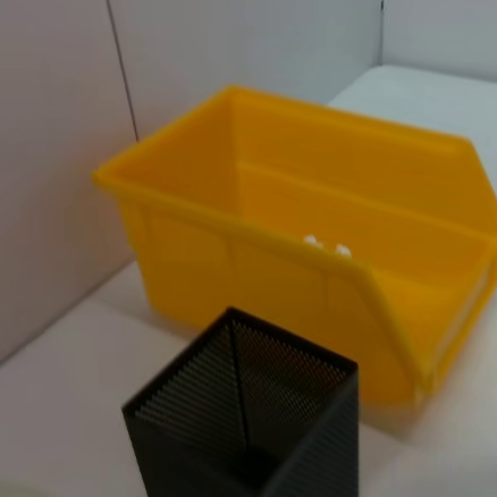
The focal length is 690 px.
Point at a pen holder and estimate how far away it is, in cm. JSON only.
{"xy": [250, 418], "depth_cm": 36.2}
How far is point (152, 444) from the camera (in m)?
0.278
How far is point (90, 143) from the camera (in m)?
0.458
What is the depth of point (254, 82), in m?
0.606
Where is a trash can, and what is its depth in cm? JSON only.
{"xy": [295, 247], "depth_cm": 35.3}
